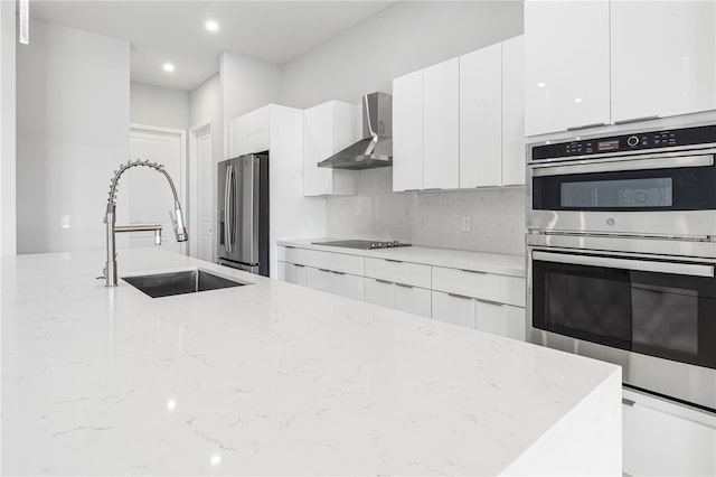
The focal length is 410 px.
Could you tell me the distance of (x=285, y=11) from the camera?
369cm

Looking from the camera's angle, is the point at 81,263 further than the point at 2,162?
No

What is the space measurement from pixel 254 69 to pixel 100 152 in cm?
187

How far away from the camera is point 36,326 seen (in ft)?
3.33

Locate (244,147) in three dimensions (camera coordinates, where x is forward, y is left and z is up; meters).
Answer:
(4.18, 1.15, 0.92)

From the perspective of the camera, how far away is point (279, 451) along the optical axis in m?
0.48

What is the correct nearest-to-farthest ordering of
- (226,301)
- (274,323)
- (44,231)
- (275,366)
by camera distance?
(275,366)
(274,323)
(226,301)
(44,231)

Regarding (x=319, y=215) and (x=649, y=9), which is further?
(x=319, y=215)

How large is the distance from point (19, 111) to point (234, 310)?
3.92 metres

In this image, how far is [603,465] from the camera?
0.65 metres

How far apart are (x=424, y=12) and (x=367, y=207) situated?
167cm

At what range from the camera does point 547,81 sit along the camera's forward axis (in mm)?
1844

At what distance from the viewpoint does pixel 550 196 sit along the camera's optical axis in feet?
6.14

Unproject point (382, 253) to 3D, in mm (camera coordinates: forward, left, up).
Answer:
(2859, -167, -105)

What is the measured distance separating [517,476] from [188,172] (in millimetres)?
6048

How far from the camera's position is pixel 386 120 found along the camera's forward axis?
3.38 metres

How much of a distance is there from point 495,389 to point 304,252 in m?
3.00

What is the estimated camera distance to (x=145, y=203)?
5539 millimetres

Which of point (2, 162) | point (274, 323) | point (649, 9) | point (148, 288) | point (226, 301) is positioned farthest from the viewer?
point (2, 162)

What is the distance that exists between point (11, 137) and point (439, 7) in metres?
3.40

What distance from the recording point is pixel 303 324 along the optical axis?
1.03 metres

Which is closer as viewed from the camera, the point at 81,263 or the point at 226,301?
the point at 226,301

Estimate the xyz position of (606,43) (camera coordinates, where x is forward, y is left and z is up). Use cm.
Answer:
(167, -100, 79)
